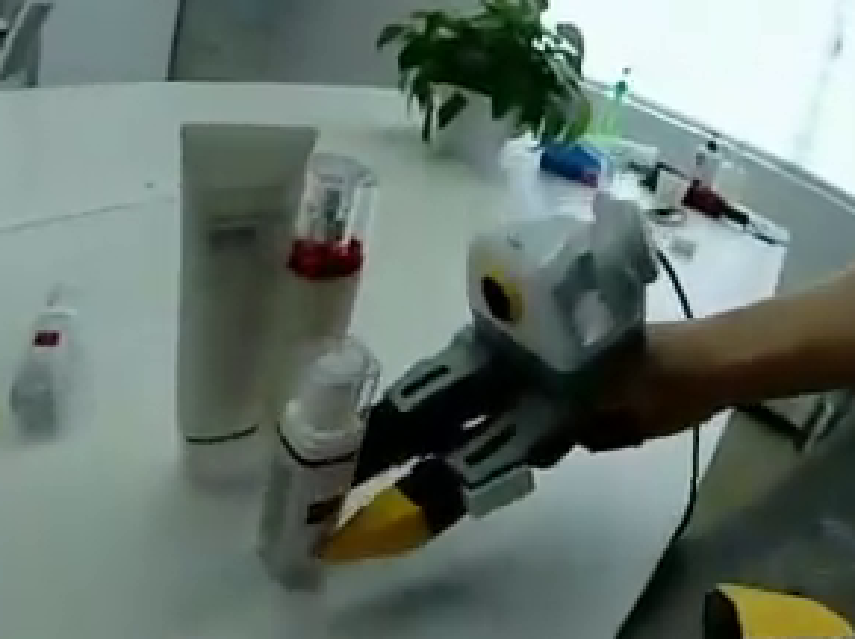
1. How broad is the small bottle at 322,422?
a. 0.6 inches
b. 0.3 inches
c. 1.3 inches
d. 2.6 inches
c.
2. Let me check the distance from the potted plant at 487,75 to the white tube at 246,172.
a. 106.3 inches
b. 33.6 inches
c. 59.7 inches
b.
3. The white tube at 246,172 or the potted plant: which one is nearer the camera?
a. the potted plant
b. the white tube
b.
